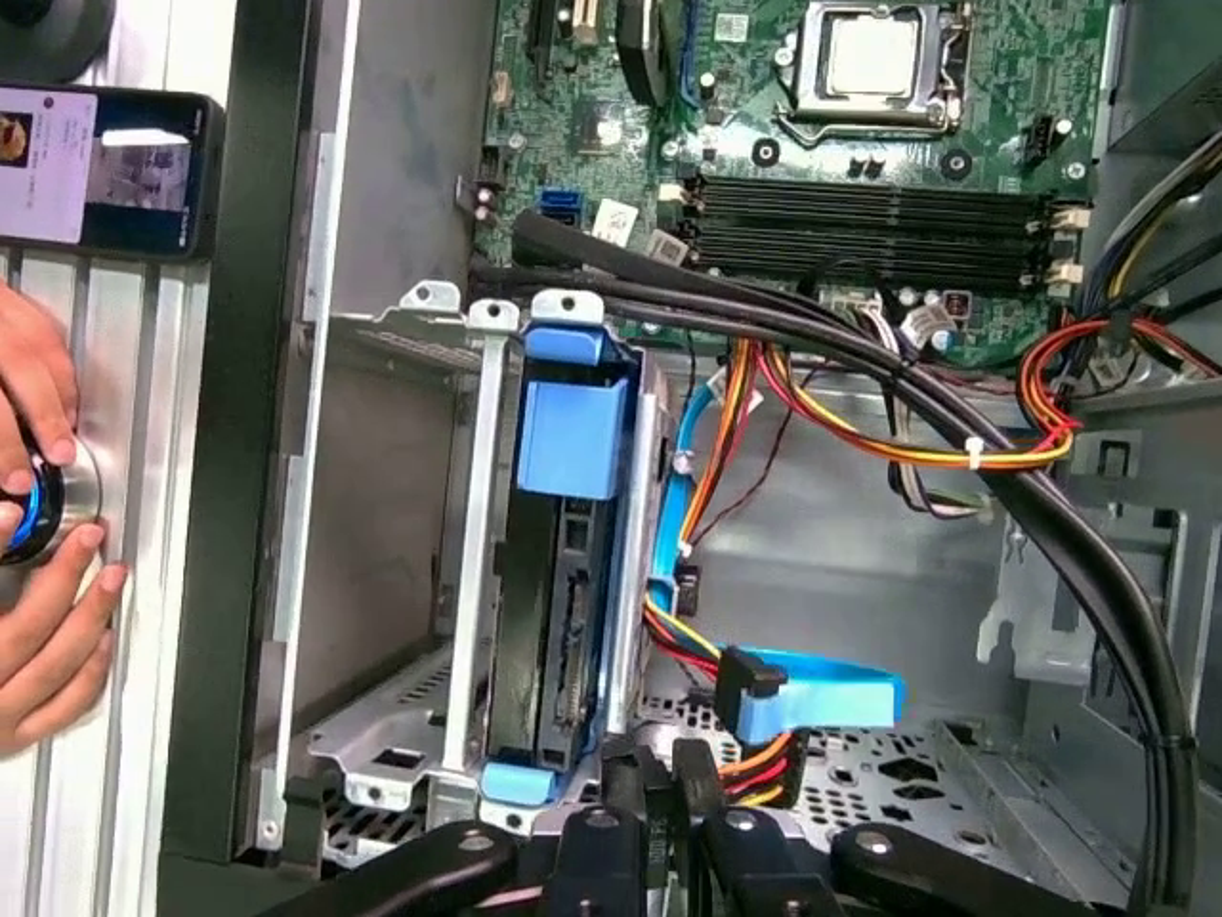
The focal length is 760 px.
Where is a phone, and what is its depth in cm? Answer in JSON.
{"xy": [107, 170], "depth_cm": 35.9}
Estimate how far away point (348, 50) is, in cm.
17.6
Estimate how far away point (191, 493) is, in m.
0.175
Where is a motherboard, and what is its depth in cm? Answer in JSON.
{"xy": [842, 144], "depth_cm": 30.4}
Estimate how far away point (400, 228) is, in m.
0.266
